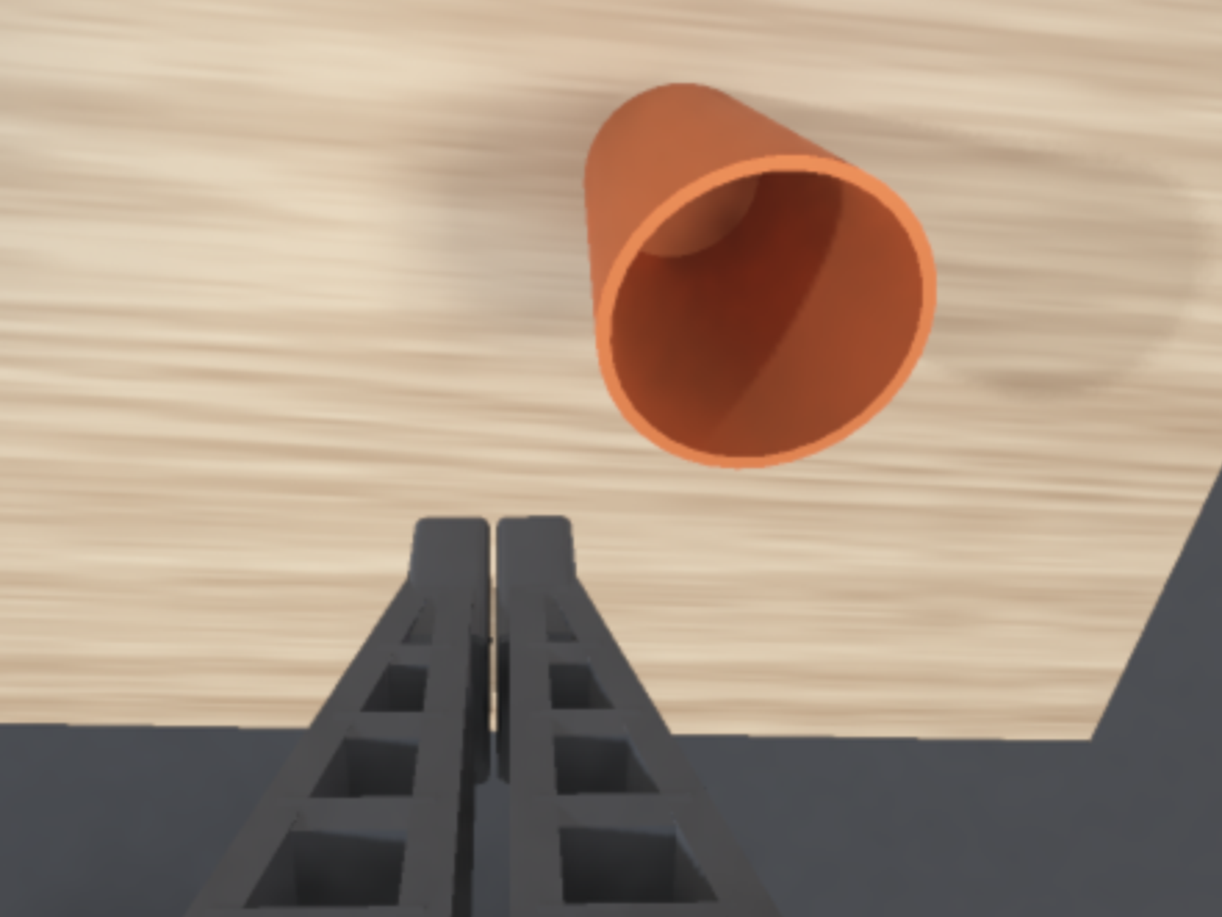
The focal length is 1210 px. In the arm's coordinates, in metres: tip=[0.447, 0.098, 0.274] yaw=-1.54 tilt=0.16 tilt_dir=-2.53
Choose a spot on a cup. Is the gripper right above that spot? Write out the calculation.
Cup: at (746, 281)
Spot straight below the gripper: (430, 85)
Gap right in the image ≈ 0.081 m
Gap up in the image ≈ -0.048 m
Image right, in the arm's axes = (cos(yaw), sin(yaw)) = (cos(-1.54), sin(-1.54)) = (0.031, -1.000)
Image up, in the arm's axes = (-sin(yaw), cos(yaw)) = (1.000, 0.031)
Move = gap right × image right + gap up × image up = 0.081 × (0.031, -1.000) + (-0.048) × (1.000, 0.031) = (-0.045, -0.082) m
Goal = tip + move = (0.447, 0.098) + (-0.045, -0.082) = (0.402, 0.016) m
Distance to move = √((-0.045)² + (-0.082)²) = 0.094 m
Lined up (within 0.02 m)? 0.094 ≥ 0.02, so no
